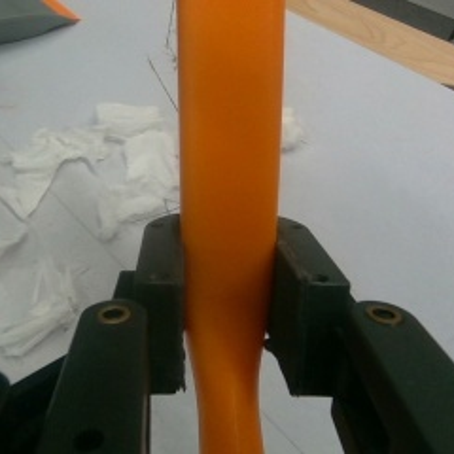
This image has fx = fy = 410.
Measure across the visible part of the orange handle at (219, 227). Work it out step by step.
True size: about 2.0 cm
Opposite edges: (182, 227), (275, 227)
Size in pixels = 275 - 182 = 93 px
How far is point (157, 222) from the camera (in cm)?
11.0
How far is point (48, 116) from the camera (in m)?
0.326
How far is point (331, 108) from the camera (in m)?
0.320
